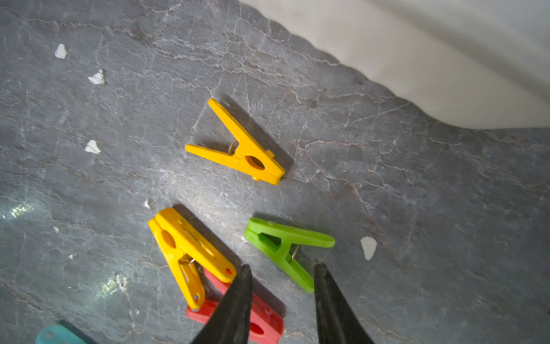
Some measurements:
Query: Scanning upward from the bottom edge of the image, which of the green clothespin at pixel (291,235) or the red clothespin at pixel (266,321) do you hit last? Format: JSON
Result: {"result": "the green clothespin"}
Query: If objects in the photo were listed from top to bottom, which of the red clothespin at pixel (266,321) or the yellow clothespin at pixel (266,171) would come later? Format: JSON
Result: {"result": "the red clothespin"}
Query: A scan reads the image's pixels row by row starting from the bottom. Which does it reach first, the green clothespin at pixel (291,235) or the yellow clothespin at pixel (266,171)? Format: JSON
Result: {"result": "the green clothespin"}
